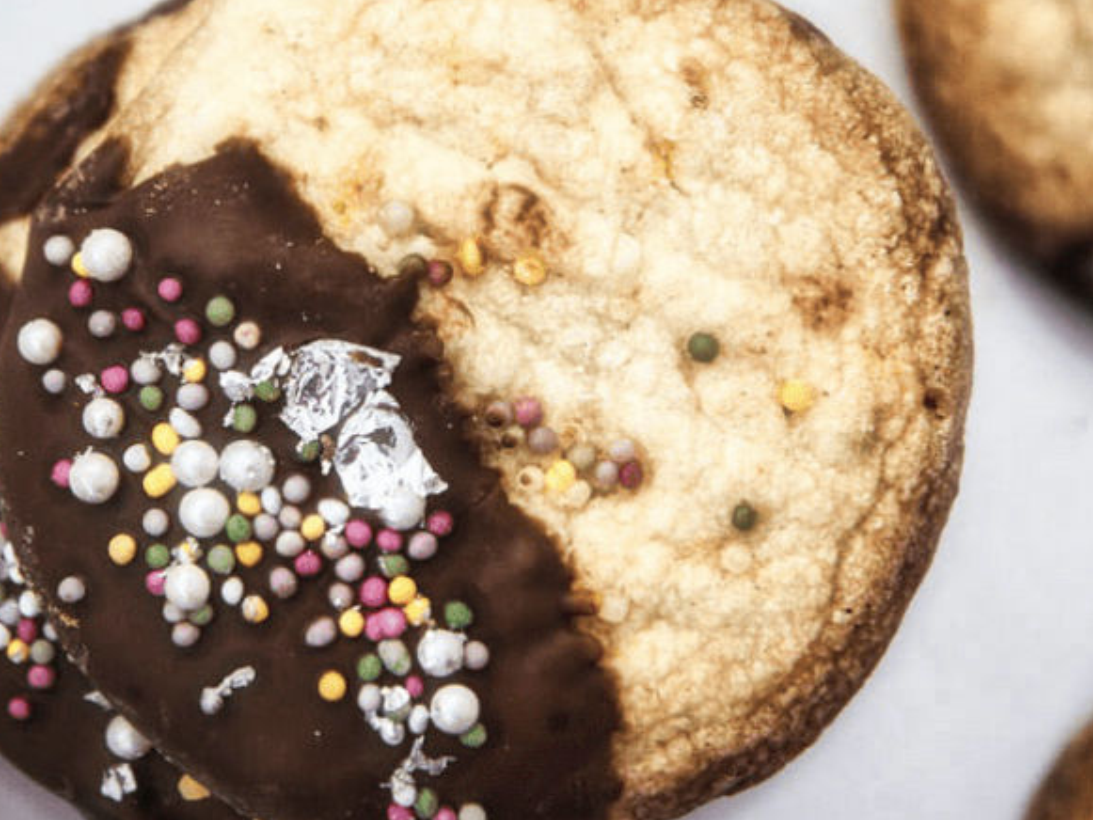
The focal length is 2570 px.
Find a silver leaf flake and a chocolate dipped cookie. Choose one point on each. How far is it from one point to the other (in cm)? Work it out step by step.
Silver leaf flake: at (345, 416), depth ≈ 16.3 cm
Chocolate dipped cookie: at (437, 407), depth ≈ 16.3 cm
Gap in the image plane ≈ 0.6 cm
Depth gap = 16.3 - 16.3 = 0.0 cm
Total distance = √(gap in the image plane² + depth gap²) = √(0.6² + 0.0²) = 0.6 cm
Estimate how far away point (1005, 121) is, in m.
0.197
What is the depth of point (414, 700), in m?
0.163
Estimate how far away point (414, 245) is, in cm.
16.4
